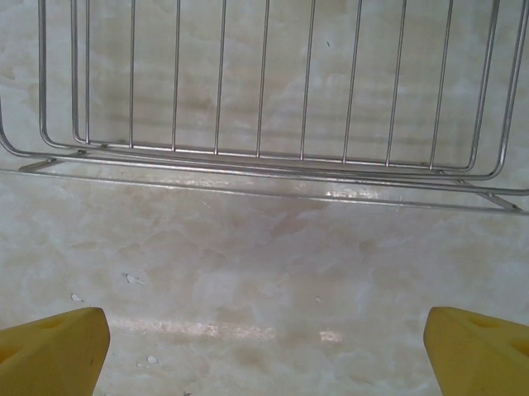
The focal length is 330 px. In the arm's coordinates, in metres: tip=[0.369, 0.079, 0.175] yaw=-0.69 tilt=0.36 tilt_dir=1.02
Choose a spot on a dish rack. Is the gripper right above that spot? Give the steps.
Dish rack: at (436, 175)
Going straight down, the gripper lands at: (275, 226)
Error right in the picture ~ 0.124 m
Error up in the picture ~ 0.040 m
Picture right, in the arm's axes = (cos(yaw), sin(yaw)) = (cos(-0.69), sin(-0.69)) = (0.771, -0.637)
Picture up, in the arm's axes = (-sin(yaw), cos(yaw)) = (0.637, 0.771)
Move = error right * picture right + error up * picture up = 0.124 * (0.771, -0.637) + 0.040 * (0.637, 0.771) = (0.121, -0.048) m
New position = tip + move = (0.369, 0.079) + (0.121, -0.048) = (0.490, 0.031) m
Length of the move = sqrt(0.121**2 + (-0.048)**2) = 0.130 m
Lined up (within 0.02 m)? 0.130 >= 0.02, so no
